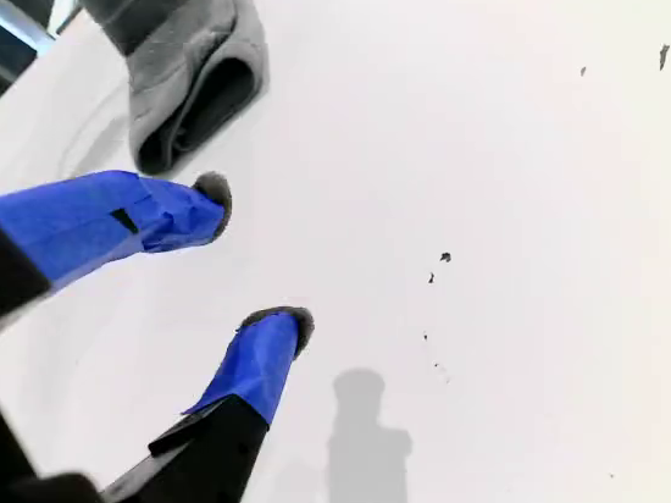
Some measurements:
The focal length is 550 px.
1. For point (667,143) and point (303,57), whose distance to the camera is larger?
point (303,57)
2. Along the viewing direction, how far away is point (320,43)? Measure in centimeters. Number only.
22.7
3. Estimate, in the real 3D scene, the distance from point (320,43) to point (564,156). Measure in centimeters. Number only.
11.9
4. What is the depth value of point (608,104)? Measure in centimeters. Number only.
14.8
